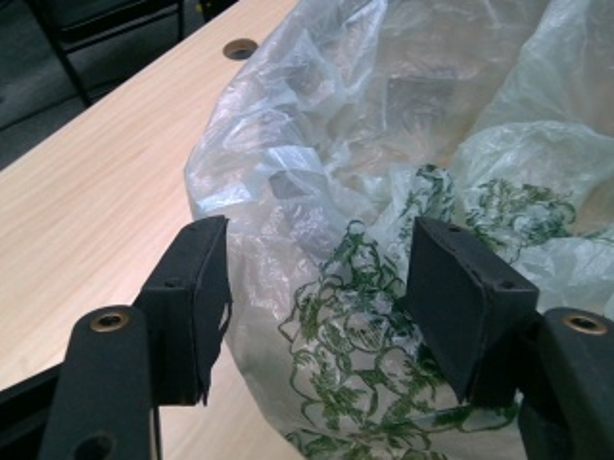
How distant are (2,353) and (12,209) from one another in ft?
0.539

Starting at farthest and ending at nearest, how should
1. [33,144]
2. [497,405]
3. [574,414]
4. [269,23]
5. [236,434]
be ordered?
[33,144]
[269,23]
[236,434]
[497,405]
[574,414]

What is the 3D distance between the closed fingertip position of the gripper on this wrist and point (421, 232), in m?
0.028

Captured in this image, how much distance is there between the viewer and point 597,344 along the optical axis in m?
0.066

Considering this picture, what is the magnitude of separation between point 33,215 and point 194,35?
1.122 ft

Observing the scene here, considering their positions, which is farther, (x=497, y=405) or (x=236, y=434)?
(x=236, y=434)

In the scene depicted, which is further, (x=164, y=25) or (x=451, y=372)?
(x=164, y=25)

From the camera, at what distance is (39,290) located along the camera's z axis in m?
0.380

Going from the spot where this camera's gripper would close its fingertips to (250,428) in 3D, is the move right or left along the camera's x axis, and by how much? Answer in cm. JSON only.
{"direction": "left", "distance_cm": 4.7}

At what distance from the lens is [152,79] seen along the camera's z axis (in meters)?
0.543

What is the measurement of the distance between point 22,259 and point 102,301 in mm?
106

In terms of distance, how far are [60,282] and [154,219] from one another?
106 mm

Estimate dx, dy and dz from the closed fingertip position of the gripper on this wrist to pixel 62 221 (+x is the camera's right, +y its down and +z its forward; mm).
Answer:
(-261, -17, 309)

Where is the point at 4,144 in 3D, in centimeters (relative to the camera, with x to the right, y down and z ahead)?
(-104.9, -29.7, 138.0)

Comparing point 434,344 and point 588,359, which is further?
point 434,344

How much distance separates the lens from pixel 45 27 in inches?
40.84

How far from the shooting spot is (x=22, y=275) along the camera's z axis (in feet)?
1.277

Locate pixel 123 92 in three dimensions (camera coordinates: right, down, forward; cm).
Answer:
(-24.0, -17.9, 53.0)

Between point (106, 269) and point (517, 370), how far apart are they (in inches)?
15.40

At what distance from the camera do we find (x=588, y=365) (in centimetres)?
6.1

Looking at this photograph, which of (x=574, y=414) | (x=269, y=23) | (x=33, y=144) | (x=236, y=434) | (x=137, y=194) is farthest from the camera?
(x=33, y=144)

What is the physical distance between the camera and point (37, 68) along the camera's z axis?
5.235ft

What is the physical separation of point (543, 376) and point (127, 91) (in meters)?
0.575

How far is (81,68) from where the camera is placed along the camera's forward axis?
1571mm

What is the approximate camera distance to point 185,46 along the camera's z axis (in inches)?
22.89

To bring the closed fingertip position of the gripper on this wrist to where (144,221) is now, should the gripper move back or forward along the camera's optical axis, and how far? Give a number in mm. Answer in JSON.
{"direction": "forward", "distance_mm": 307}

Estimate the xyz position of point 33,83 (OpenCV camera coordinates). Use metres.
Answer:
(-1.059, -0.569, 1.544)
